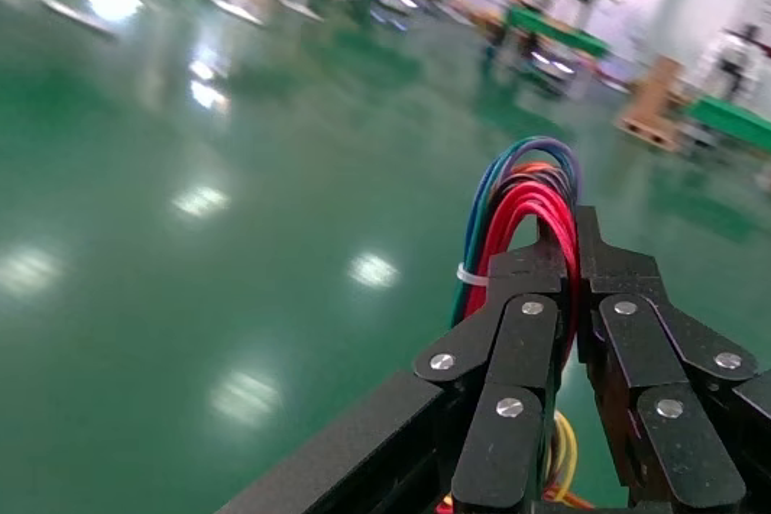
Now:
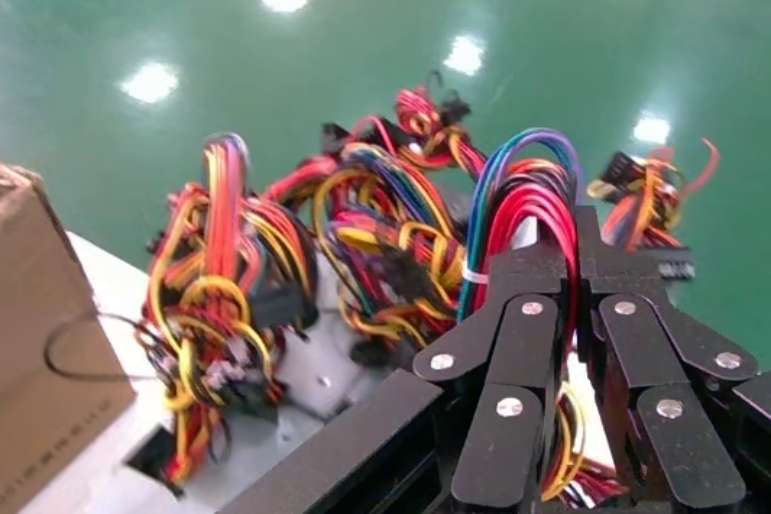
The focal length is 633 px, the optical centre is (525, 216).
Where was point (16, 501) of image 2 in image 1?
out of view
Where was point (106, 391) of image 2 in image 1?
out of view
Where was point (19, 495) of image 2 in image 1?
out of view
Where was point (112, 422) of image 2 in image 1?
out of view
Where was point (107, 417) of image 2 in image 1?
out of view
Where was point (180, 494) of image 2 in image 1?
out of view
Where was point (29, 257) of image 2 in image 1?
out of view
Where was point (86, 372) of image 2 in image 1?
out of view
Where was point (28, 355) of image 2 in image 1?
out of view
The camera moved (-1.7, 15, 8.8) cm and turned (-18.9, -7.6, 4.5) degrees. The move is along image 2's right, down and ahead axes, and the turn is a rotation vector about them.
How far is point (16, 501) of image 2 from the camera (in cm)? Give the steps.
Same point in image 1: out of view, so can't triangulate
Estimated depth ≈ 48.8 cm
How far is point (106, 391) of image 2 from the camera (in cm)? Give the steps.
Same point in image 1: out of view, so can't triangulate
Estimated depth ≈ 53.2 cm
